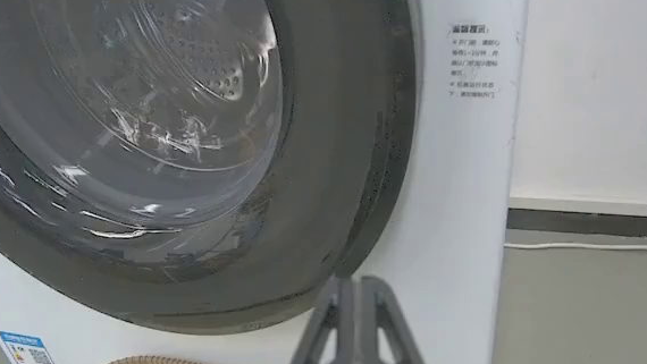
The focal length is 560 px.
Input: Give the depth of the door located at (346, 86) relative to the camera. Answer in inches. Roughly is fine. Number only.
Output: 14
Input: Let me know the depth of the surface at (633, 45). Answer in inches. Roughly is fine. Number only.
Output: 33
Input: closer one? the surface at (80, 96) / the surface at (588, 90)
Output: surface at (80, 96)
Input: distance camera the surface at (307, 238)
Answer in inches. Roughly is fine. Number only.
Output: 17
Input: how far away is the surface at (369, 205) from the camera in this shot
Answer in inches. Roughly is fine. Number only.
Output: 15
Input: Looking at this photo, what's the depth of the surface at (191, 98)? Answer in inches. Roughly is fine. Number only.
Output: 19
